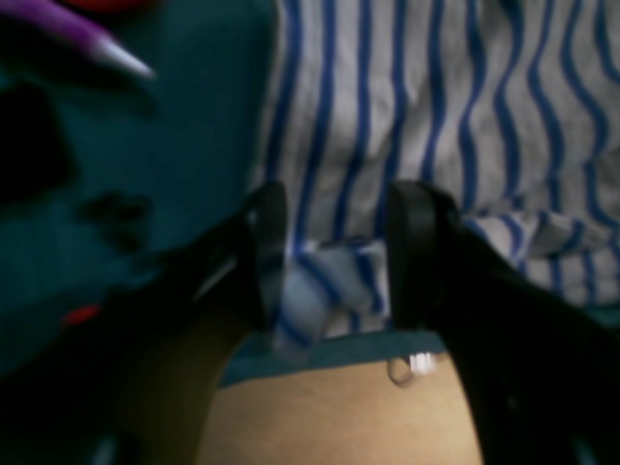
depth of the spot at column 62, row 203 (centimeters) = 17.1
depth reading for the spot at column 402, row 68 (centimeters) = 16.5
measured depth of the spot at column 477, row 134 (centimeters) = 16.8
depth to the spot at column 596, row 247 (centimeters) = 17.6
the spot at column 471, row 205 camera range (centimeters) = 16.9
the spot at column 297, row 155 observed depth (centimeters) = 16.7
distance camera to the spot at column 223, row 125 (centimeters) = 16.8
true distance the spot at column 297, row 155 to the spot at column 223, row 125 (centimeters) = 3.7
